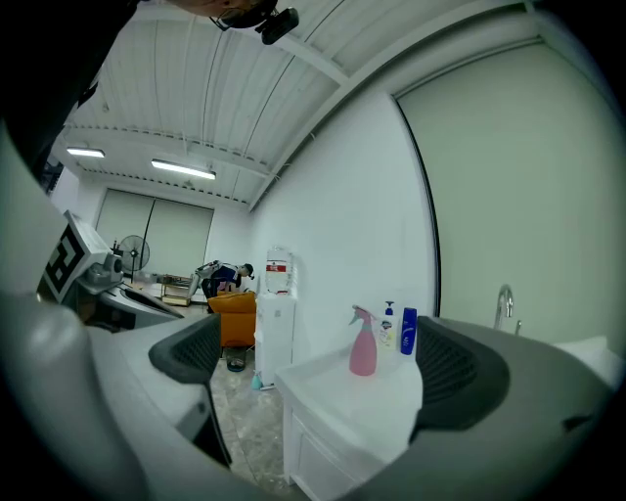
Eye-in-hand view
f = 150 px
The depth of the surface at <339, 150> is 110.7 cm.
Along the camera's viewing axis, the surface at <233, 367> is 111.1 cm out.
In camera coordinates, the surface at <232, 327> has a depth of 130.5 cm.
As the crow flies, the surface at <349, 147> to the surface at <399, 340> is 126.6 cm.
The real-world distance between the surface at <233, 367> and the surface at <205, 303> is approximately 249.2 cm.
